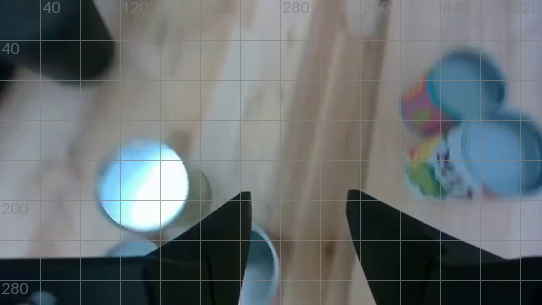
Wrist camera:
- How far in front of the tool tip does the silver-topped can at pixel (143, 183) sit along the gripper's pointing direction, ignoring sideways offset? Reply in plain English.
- Roughly 8.5 cm.
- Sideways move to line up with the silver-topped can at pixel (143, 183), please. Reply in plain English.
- I'd say 10.7 cm to the left.
